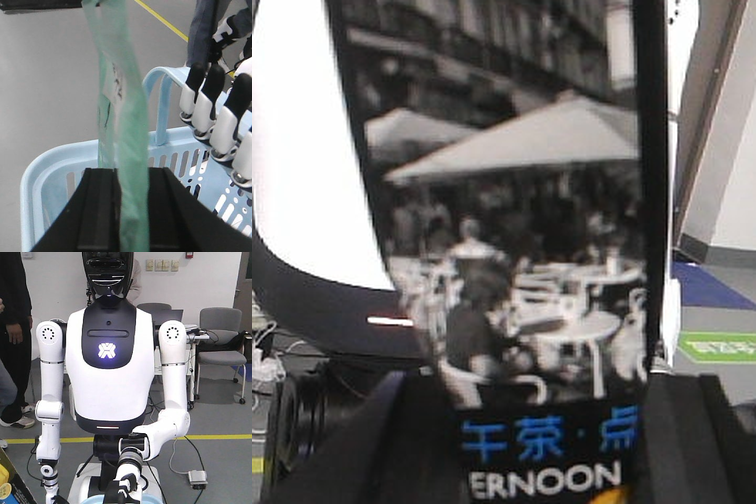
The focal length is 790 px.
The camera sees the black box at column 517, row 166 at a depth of 0.076 m.
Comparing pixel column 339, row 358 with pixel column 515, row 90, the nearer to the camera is pixel column 515, row 90.
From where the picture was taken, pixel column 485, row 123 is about 0.074 m away.
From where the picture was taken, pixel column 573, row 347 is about 0.085 m away.
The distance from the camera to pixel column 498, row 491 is 0.094 m.
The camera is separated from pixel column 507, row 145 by 0.075 m.
